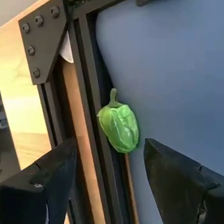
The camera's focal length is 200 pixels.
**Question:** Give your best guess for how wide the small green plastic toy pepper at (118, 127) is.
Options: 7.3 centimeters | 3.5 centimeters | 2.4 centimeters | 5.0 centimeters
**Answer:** 2.4 centimeters

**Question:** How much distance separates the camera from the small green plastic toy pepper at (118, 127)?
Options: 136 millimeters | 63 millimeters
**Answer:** 136 millimeters

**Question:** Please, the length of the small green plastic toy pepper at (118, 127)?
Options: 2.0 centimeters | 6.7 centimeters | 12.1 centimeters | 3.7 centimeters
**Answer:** 3.7 centimeters

